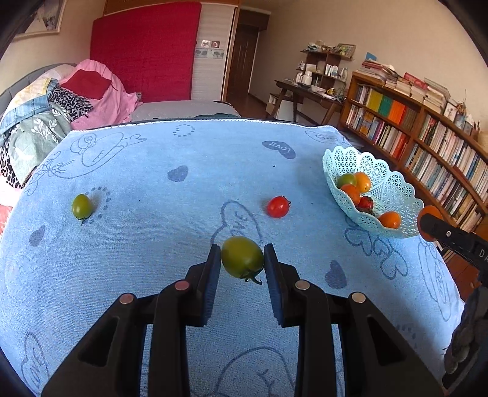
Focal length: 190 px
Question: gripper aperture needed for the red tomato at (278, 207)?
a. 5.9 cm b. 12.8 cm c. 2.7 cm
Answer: c

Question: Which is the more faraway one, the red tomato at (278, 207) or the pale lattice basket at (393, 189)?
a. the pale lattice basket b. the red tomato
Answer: a

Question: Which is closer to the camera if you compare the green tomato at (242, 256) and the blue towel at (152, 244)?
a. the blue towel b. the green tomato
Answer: b

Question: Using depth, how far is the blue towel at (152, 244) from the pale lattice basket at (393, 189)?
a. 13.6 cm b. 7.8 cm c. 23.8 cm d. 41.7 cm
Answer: d

